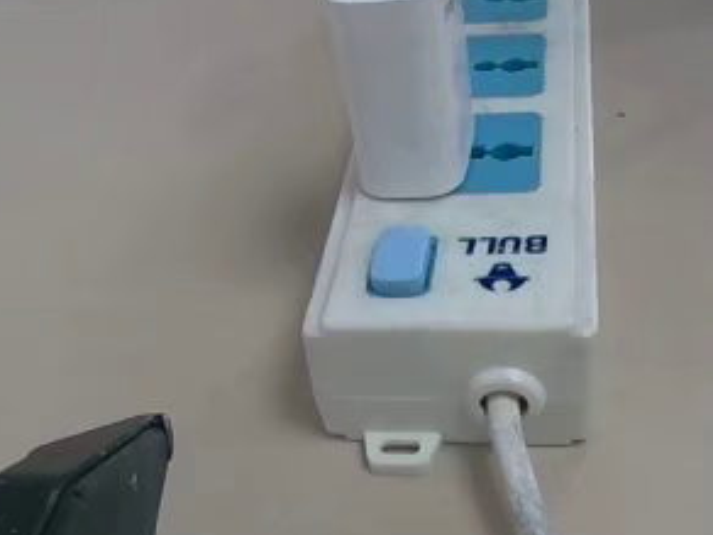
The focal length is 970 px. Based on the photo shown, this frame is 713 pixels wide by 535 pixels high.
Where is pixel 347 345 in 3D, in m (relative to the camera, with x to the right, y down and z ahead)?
(-0.001, 0.015, 0.181)

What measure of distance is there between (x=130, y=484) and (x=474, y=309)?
9.9 centimetres

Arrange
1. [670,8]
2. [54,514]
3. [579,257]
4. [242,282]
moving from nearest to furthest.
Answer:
[54,514] < [579,257] < [242,282] < [670,8]

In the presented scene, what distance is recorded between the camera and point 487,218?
19.6 cm

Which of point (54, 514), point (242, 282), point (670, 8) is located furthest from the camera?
point (670, 8)

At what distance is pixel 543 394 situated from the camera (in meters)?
0.18

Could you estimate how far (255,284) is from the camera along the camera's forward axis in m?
0.24

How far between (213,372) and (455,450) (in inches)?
2.34

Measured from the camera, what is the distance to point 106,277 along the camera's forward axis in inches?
9.81

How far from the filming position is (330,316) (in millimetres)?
181

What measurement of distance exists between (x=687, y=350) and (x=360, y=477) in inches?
3.06

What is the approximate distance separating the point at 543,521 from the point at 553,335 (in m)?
0.03

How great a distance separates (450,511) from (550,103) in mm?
98

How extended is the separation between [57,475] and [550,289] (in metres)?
0.12

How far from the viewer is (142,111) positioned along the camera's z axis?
313 mm

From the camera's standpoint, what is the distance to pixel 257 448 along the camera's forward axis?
0.20 m

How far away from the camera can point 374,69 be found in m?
0.19

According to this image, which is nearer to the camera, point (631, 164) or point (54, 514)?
point (54, 514)

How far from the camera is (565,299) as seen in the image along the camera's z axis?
0.17 m

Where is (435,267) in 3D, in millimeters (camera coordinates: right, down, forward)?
(15, 0, 187)

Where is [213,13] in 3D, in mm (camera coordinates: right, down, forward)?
(-51, -91, 363)

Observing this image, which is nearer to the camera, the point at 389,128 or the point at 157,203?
the point at 389,128

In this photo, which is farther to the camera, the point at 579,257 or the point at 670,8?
the point at 670,8
